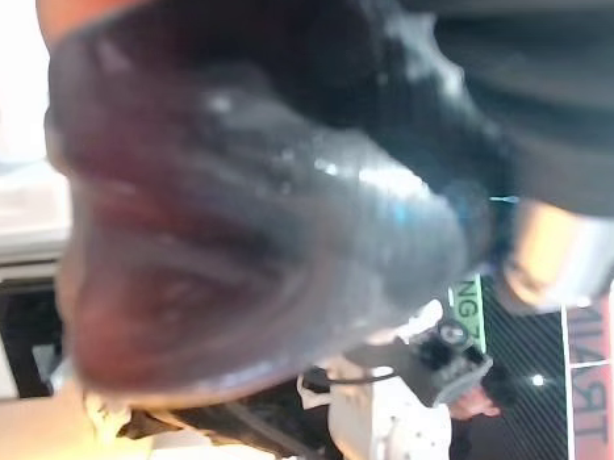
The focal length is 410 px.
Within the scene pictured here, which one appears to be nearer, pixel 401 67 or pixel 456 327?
pixel 401 67

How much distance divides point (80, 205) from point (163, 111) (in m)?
0.03

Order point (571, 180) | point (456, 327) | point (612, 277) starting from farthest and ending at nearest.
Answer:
point (456, 327) → point (612, 277) → point (571, 180)

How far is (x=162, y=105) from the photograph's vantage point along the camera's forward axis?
0.07m

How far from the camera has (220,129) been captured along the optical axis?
0.07 metres

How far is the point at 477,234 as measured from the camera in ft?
0.31

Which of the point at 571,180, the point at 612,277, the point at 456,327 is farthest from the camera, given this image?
the point at 456,327

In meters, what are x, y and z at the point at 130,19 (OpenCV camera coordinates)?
(-0.030, -0.036, 0.069)

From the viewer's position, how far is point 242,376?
0.274 feet

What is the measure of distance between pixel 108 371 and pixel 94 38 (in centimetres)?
6.3

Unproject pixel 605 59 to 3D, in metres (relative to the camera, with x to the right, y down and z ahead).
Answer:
(0.036, -0.020, 0.049)

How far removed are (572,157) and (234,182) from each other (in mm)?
56

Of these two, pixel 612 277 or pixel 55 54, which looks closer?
pixel 55 54

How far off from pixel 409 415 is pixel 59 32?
0.24m

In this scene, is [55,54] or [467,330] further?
[467,330]

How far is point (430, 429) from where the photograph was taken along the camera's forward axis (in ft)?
0.80

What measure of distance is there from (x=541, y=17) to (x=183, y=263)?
0.232 ft

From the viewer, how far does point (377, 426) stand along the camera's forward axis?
23.7 centimetres

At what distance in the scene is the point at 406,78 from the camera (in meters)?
0.08

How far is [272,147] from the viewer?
7.6cm

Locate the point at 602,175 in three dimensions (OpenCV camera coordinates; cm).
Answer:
(4.6, -0.8, 6.3)

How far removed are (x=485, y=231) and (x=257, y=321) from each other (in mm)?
55

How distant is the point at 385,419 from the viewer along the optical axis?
0.778 feet
